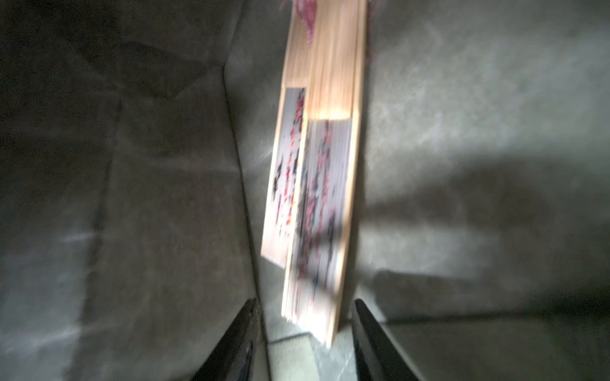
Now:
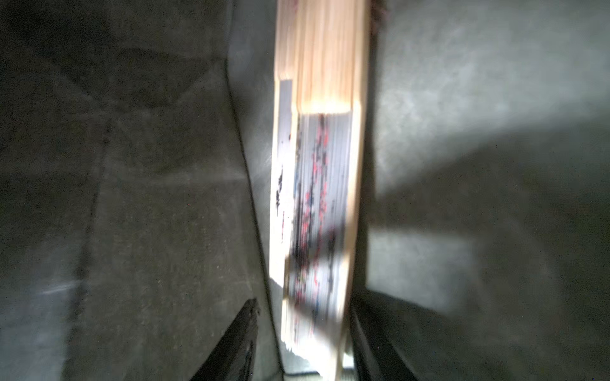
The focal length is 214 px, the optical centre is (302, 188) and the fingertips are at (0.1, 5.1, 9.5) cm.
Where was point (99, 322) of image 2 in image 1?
[114, 272]
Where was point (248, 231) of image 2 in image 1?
[240, 217]
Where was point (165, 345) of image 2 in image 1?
[169, 302]
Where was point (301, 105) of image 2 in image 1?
[311, 112]
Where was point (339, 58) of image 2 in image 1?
[342, 79]
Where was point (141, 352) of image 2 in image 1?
[148, 304]
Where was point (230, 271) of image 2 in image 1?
[224, 248]
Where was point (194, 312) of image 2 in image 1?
[193, 278]
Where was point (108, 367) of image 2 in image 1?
[121, 311]
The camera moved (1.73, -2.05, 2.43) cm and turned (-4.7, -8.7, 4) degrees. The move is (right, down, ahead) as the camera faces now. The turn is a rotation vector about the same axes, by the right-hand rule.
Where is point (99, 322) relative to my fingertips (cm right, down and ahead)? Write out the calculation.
Match in image 1: (114, 272)
Lens distortion: small
Corrected for the turn = (114, 272) rotated by (4.7, 8.7, -4) degrees = (174, 255)
Shift in x = 174 - 99 = 75 px
Pixels from centre = 174 - 302 = -128 px
Depth = (focal length * move right - pixels from centre * move ahead) / shift = (214 * 1.73 - (-128) * 2.43) / 75 = (370.22 - (-311.04)) / 75 = 681.26 / 75 = 9.1 cm
Right of the camera ≈ -8.6 cm
Down from the camera ≈ 5.3 cm
Offset = (right, down, depth) - fingertips = (-8.6, 5.3, 9.1) - (0.1, 5.1, 9.5) = (-8.7, 0.2, -0.4) cm
Between the fingers? no
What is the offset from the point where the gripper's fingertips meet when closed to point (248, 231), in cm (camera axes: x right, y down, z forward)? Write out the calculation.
Match in image 1: (240, 217)
Lens distortion: small
Corrected for the turn = (240, 217) rotated by (4.7, 8.7, -4) degrees = (276, 202)
Shift in y = 202 - 231 = -29 px
Pixels from centre = 202 - 188 = 14 px
Depth = (focal length * move down - pixels from centre * move ahead) / shift = (214 * (-2.05) - 14 * 2.43) / (-29) = (-438.7 - 34.02) / (-29) = -472.72 / (-29) = 16.3 cm
Right of the camera ≈ -4.1 cm
Down from the camera ≈ 3.1 cm
Offset = (right, down, depth) - fingertips = (-4.1, 3.1, 16.3) - (0.1, 5.1, 9.5) = (-4.2, -2.0, 6.8) cm
Between the fingers? no
